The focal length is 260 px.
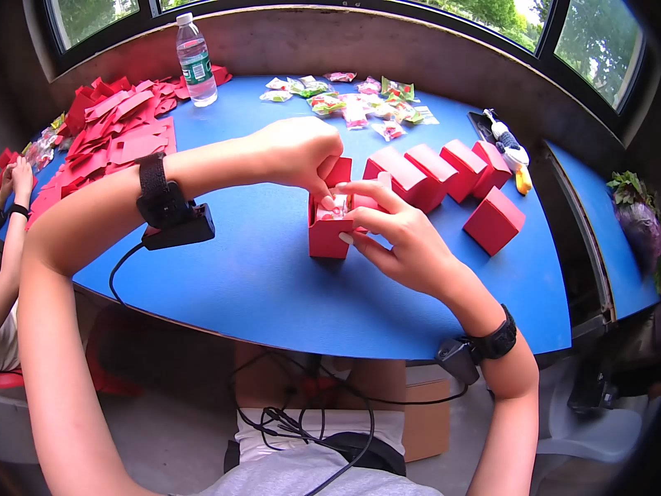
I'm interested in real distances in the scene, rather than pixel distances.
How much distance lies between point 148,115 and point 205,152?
458 millimetres

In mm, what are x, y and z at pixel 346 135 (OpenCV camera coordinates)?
(30, -199, 425)

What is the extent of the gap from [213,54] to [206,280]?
0.599m

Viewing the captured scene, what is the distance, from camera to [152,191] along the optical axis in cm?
14.5

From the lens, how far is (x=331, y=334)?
0.899 ft

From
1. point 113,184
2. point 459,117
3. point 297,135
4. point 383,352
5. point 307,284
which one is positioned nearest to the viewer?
point 113,184

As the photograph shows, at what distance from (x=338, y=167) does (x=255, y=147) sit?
0.382 feet

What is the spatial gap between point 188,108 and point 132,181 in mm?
450

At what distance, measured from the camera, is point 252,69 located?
0.529 m

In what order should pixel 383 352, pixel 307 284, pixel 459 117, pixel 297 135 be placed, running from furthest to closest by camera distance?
pixel 459 117 > pixel 307 284 > pixel 383 352 > pixel 297 135

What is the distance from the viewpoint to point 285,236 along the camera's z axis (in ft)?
1.058

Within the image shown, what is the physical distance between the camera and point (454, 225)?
0.352 meters

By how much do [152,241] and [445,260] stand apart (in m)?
0.272

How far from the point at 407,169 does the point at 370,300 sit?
0.539ft

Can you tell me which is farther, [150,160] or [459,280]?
[459,280]

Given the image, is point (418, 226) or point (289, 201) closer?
point (418, 226)

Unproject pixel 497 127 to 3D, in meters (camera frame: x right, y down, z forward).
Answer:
(0.389, -0.265, 0.442)

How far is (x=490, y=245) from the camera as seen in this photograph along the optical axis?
0.321 metres

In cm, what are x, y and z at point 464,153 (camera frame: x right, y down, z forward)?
(20.1, -13.7, 32.2)

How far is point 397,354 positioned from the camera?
0.267m

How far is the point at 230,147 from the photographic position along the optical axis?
0.179 m

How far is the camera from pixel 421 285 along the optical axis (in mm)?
224

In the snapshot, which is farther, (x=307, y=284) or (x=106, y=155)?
(x=106, y=155)
